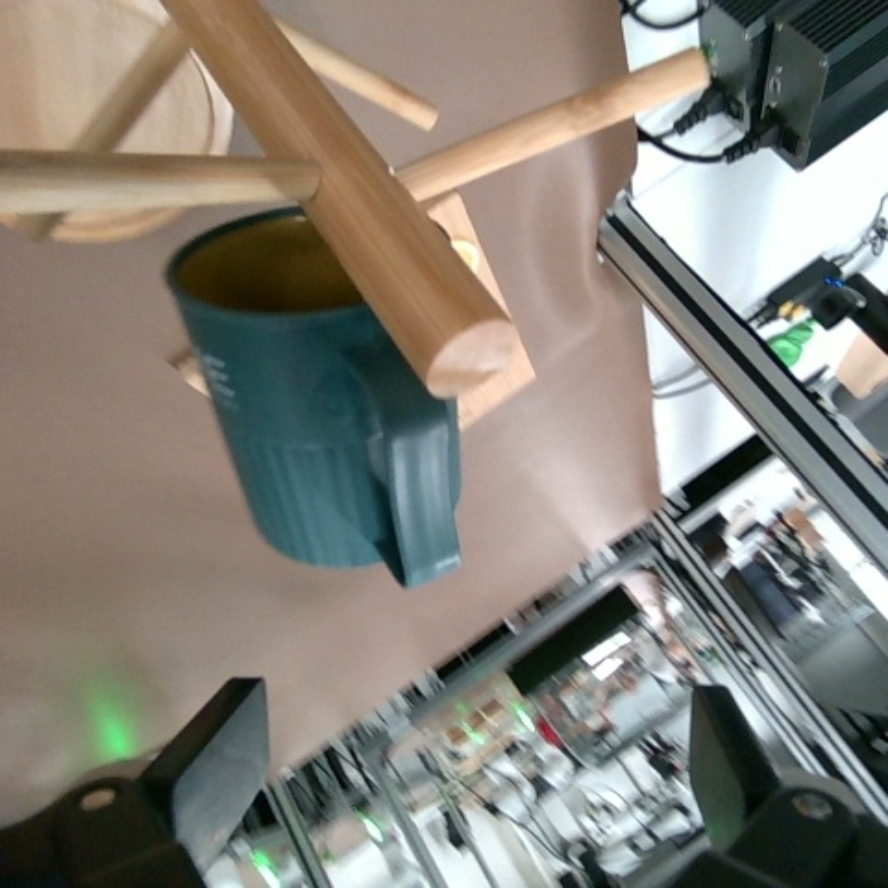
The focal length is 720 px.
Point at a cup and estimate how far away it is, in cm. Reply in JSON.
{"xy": [308, 426], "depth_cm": 18.3}
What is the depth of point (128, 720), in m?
0.96
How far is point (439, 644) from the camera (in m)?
1.64
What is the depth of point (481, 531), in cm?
118.4
